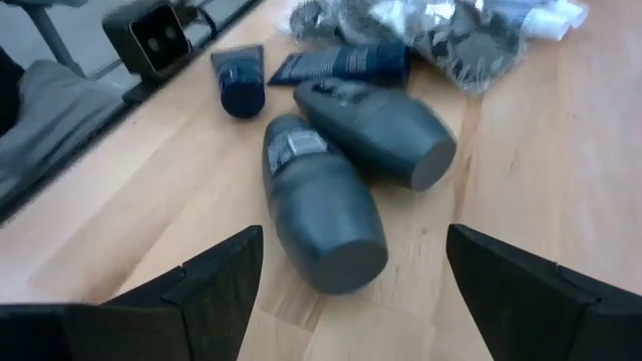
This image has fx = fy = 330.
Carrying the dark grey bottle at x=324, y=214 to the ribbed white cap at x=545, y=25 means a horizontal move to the right in the frame.
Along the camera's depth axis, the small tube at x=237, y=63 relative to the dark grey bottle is farther.
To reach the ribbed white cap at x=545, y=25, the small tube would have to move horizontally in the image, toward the right.
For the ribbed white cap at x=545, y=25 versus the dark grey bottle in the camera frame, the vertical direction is up.
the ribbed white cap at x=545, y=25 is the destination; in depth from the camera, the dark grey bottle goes farther
